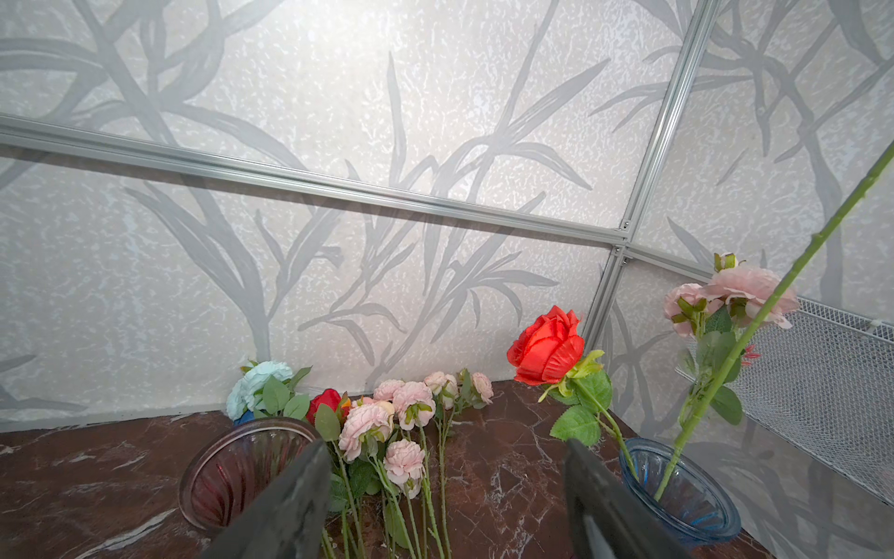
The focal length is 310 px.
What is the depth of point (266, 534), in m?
0.063
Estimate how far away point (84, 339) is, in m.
0.472
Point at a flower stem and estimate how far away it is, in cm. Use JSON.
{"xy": [694, 424], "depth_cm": 33.6}
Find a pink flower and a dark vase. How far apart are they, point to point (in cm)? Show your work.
Pink flower: pixel (414, 394), depth ≈ 55.7 cm
Dark vase: pixel (234, 468), depth ≈ 26.5 cm
Gap in the image plane ≈ 13.1 cm
Depth gap = 55.7 - 26.5 = 29.2 cm
Total distance = √(gap in the image plane² + depth gap²) = √(13.1² + 29.2²) = 32.0 cm
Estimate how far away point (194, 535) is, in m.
0.375
